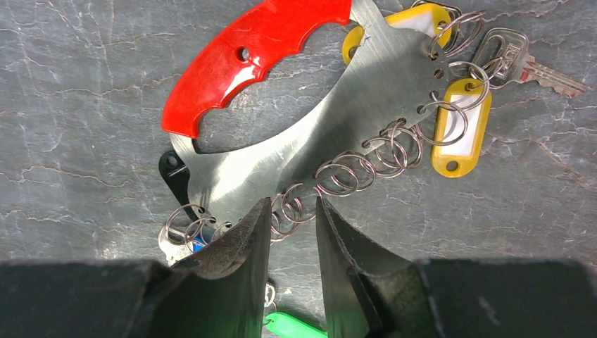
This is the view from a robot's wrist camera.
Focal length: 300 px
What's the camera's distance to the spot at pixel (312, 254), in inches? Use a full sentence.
The spot at pixel (312, 254) has a depth from the camera of 7.1 in.

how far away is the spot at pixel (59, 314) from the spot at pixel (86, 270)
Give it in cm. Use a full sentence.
A string stretched from the spot at pixel (86, 270) to the spot at pixel (59, 314) would measure 0.5 cm.

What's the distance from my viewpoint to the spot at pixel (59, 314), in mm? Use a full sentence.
The spot at pixel (59, 314) lies at roughly 30 mm from the camera.

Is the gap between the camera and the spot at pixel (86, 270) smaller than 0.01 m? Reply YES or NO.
NO

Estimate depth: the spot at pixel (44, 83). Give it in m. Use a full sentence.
In this image, the depth of the spot at pixel (44, 83) is roughly 0.165 m.

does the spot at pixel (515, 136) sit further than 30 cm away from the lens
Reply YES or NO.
NO

